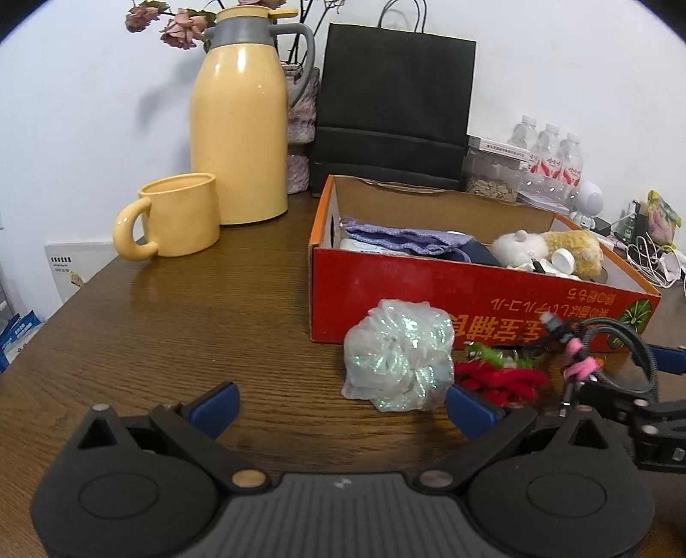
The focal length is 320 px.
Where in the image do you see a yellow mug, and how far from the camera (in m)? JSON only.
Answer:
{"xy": [172, 216], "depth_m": 0.291}

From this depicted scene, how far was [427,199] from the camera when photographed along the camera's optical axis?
37.5cm

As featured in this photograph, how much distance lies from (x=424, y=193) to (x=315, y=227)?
0.736 feet

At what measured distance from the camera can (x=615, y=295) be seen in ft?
0.607

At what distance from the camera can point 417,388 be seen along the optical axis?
0.154 metres

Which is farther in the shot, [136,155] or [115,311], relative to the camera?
[136,155]

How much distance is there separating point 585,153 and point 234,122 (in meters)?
0.741

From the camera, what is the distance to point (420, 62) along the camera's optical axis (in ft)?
1.294

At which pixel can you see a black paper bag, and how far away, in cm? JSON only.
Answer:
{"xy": [394, 112], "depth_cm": 44.9}

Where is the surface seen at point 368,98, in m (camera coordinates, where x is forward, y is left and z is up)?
(0.440, -0.041, 0.347)

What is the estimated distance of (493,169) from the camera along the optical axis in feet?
1.559

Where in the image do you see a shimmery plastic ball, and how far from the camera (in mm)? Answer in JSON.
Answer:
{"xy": [399, 356], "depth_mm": 151}

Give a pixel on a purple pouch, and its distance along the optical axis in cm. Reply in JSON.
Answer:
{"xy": [399, 240], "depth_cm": 25.0}

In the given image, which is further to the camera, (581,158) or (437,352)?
(581,158)

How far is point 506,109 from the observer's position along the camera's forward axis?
50.4 centimetres

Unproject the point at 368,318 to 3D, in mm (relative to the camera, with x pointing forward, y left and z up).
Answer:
(166, -13, -4)

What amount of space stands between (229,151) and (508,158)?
422 millimetres

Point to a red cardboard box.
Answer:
(428, 296)

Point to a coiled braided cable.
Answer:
[618, 347]

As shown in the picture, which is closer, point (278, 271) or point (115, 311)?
point (115, 311)

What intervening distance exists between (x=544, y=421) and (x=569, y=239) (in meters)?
0.287

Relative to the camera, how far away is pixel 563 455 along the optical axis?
0.058 m

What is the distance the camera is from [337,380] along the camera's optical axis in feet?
0.630
